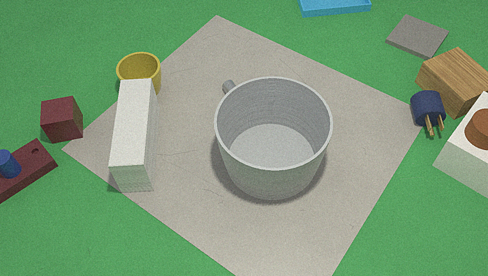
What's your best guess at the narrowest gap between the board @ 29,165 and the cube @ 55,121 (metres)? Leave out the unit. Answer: 0.009
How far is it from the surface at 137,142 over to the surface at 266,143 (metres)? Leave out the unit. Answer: 0.133
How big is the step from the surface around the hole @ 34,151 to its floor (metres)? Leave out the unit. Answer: 0.004
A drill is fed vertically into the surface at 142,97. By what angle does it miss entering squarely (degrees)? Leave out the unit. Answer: 0
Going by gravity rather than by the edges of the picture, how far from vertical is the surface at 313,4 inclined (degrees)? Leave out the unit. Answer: 90
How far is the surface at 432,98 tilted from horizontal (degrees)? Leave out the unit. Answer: 2
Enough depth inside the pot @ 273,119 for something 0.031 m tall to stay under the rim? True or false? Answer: true
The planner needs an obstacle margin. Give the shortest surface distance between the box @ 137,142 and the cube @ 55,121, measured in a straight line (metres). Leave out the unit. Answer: 0.049
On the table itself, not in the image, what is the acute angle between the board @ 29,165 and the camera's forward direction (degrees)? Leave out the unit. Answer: 49
